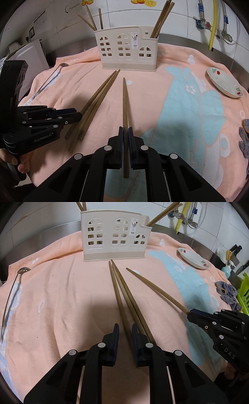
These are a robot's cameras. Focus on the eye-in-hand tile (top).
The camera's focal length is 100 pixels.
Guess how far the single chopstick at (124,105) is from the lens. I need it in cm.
17.8 cm
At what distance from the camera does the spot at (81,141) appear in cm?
14.3 cm
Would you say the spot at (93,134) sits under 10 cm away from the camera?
no
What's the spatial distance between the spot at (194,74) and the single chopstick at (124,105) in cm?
28.8 cm
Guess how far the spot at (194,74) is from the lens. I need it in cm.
26.3 cm
